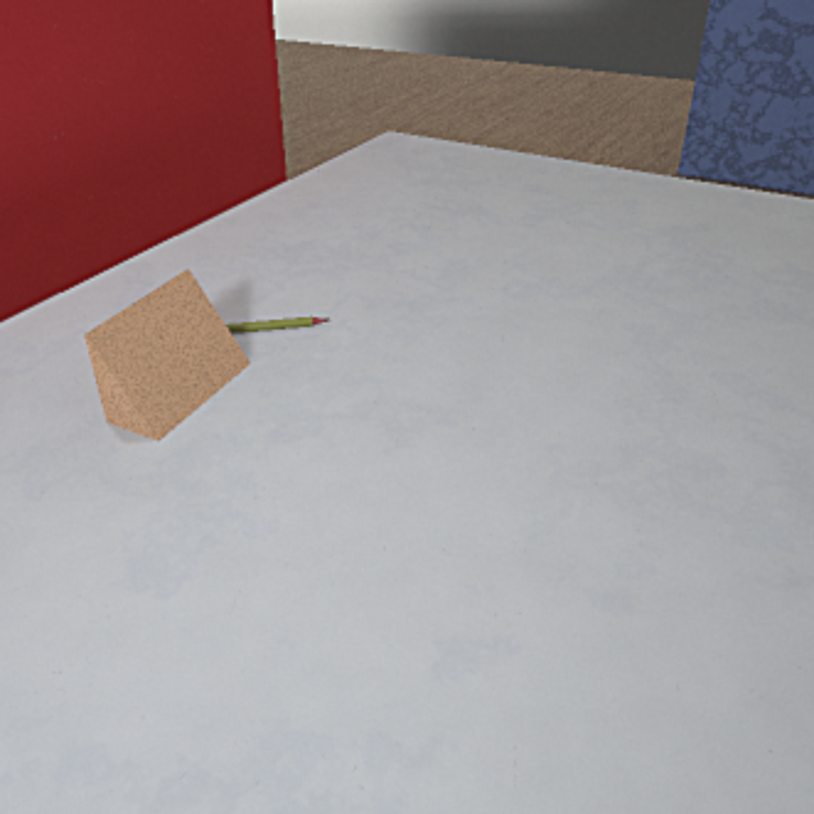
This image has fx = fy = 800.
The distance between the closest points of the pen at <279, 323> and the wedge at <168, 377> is 2.4 cm.
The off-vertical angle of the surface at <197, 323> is 34°.
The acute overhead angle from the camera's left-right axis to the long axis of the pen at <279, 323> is 10°.
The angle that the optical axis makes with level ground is 36°.
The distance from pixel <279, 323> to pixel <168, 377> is 15.7 cm.
